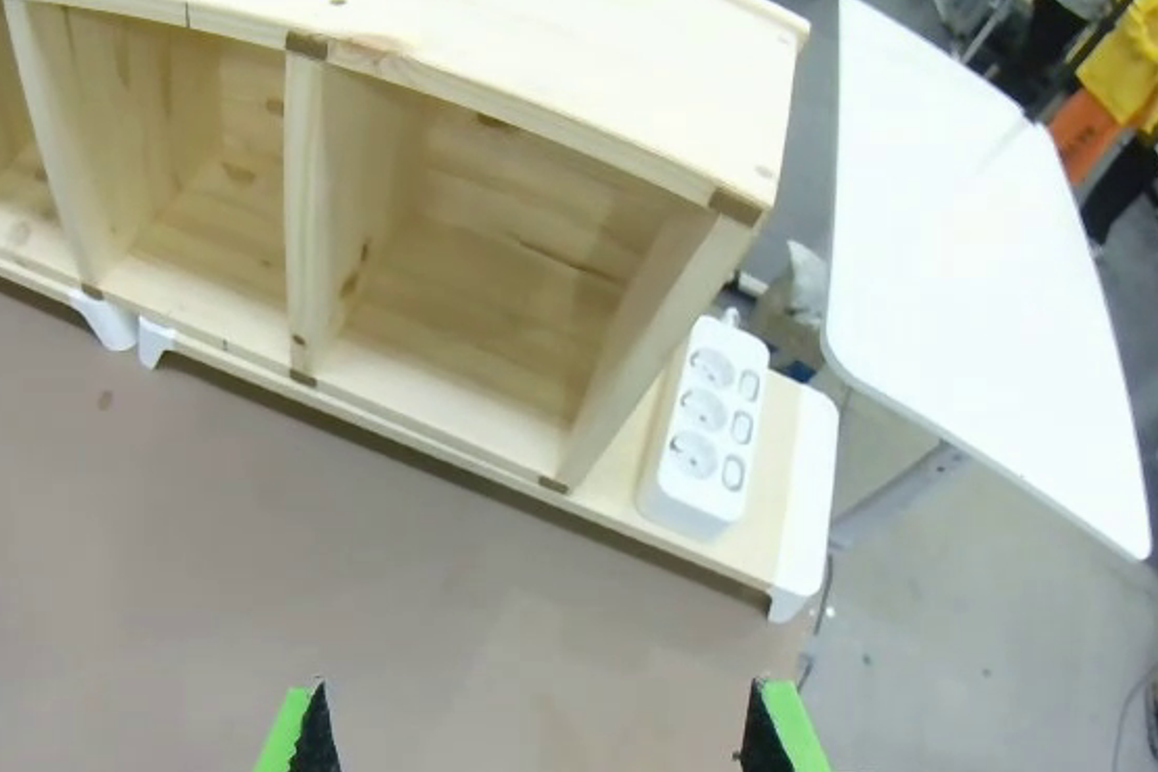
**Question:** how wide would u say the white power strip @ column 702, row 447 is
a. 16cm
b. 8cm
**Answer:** b

